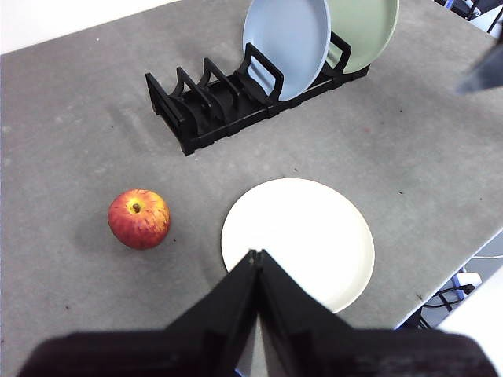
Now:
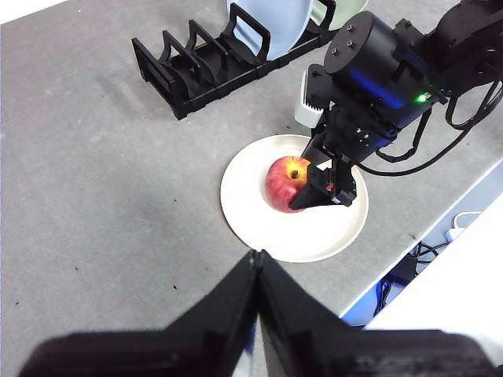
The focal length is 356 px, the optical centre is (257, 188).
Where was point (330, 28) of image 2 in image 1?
[344, 72]
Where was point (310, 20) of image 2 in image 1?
[326, 62]
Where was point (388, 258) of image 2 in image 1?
[393, 318]
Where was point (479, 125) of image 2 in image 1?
[493, 180]
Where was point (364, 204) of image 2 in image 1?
[370, 257]
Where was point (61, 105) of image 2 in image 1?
[70, 134]
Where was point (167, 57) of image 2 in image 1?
[180, 92]
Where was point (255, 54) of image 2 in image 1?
[268, 94]
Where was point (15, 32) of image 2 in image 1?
[32, 57]
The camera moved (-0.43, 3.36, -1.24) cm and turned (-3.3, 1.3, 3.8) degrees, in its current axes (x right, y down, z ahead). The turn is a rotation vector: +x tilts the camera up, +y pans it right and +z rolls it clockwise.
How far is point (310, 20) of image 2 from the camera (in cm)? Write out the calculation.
Same point in image 1: (326, 62)
Lens distortion: small
Corrected for the turn = (326, 62) rotated by (3.3, -1.3, -3.8) degrees = (310, 35)
Disparity in y = 35 - 20 = 15 px
Pixels from centre = 35 - 188 = -153 px
Depth = (focal length * move down - pixels from centre * move ahead) / disparity = (356 * 3.36 - (-153) * (-1.24)) / 15 = (1196.16 - 189.72) / 15 = 1006.44 / 15 = 67.1 cm
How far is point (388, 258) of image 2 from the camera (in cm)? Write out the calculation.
Same point in image 1: (393, 318)
Lens distortion: small
Corrected for the turn = (393, 318) rotated by (3.3, -1.3, -3.8) degrees = (389, 286)
Disparity in y = 286 - 258 = 28 px
Pixels from centre = 286 - 188 = 98 px
Depth = (focal length * move down - pixels from centre * move ahead) / disparity = (356 * 3.36 - 98 * (-1.24)) / 28 = (1196.16 - (-121.52)) / 28 = 1317.68 / 28 = 47.1 cm
